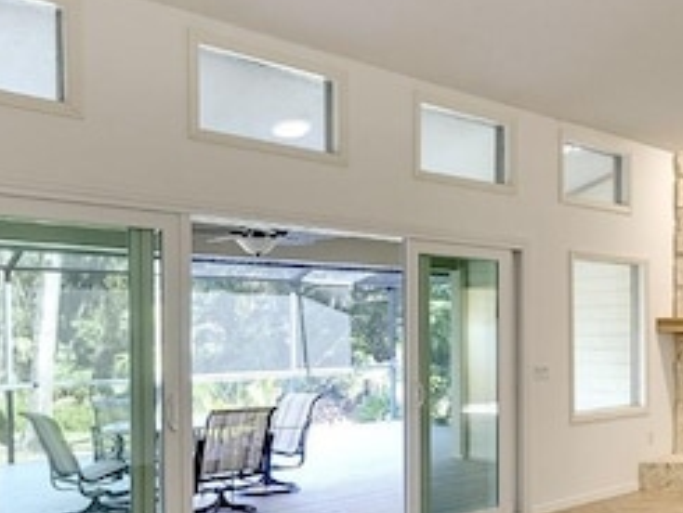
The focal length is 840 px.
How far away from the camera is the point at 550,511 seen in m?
6.04

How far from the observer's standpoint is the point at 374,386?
12767 millimetres

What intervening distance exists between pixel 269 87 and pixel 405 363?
5.98 feet

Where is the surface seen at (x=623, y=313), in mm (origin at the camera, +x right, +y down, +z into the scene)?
(2497, 499, 7141)

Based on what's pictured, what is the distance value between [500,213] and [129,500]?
3127 millimetres

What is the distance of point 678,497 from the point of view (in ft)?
20.9

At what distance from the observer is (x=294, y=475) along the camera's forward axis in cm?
842

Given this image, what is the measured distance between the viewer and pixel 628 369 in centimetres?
707

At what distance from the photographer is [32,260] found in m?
4.06

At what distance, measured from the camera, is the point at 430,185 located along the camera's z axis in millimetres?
5503

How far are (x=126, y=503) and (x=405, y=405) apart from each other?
1.79m

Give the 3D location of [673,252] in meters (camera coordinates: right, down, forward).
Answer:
(3.07, -0.05, 7.44)

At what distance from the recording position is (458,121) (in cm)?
588

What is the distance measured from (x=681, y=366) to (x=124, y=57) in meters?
5.45

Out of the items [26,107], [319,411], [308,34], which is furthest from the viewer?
[319,411]

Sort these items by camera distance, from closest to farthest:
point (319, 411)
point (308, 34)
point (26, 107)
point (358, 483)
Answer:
point (26, 107) < point (308, 34) < point (358, 483) < point (319, 411)

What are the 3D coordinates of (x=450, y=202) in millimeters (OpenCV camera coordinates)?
(742, -351, 5614)

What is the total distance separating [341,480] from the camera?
7945 millimetres

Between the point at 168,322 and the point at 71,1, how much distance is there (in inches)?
59.3

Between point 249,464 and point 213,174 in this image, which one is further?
point 249,464

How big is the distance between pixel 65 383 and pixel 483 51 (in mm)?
2980

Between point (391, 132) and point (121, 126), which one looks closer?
point (121, 126)

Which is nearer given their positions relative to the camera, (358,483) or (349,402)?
(358,483)
